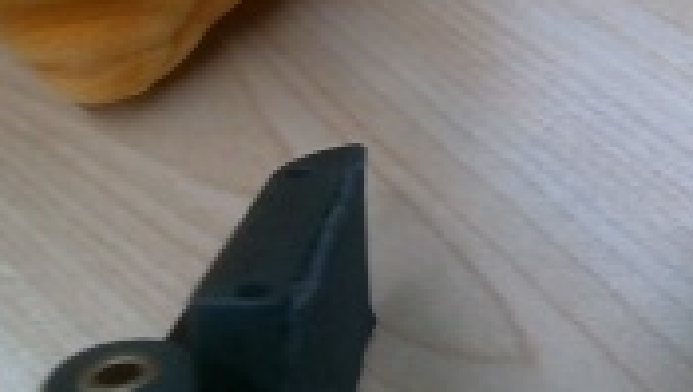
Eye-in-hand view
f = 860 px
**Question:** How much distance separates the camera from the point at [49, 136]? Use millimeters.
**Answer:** 134 mm

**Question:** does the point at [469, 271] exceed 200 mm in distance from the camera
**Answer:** nope

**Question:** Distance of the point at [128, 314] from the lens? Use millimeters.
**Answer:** 119 mm

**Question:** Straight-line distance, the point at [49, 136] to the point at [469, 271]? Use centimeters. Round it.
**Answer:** 6 cm

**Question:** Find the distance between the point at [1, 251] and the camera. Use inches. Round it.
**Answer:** 5 in

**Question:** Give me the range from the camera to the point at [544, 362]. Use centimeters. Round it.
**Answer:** 11 cm

